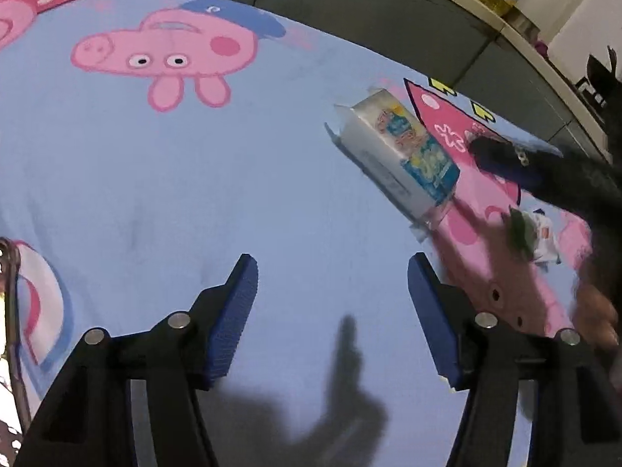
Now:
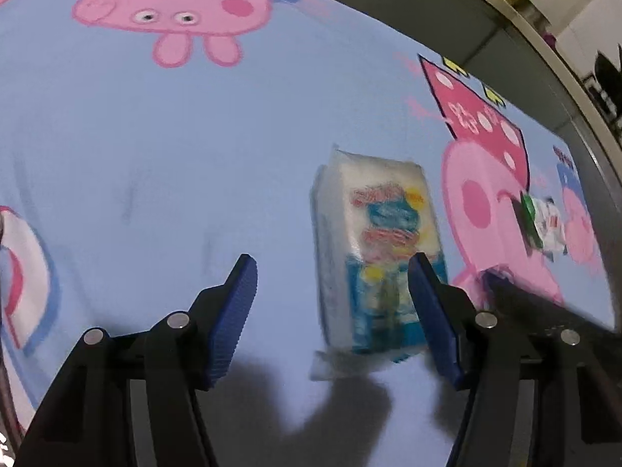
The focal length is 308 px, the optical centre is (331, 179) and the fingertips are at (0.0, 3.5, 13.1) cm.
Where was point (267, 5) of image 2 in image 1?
[254, 42]
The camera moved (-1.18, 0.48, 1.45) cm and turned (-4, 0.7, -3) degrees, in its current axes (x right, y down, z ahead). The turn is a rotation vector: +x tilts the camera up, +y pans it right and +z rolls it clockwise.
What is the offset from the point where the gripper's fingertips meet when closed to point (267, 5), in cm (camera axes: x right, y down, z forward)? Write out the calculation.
Match in image 1: (254, 42)
Lens distortion: too large to triangulate
Depth ≈ 25.9 cm
Right of the camera ≈ -6.2 cm
Down from the camera ≈ -16.8 cm
From the fingertips = (right, down, depth) − fingertips = (-6.2, -16.8, 25.9) − (0.0, 3.5, 13.1) = (-6.2, -20.3, 12.8) cm
Would closing now pinch that exact spot? no
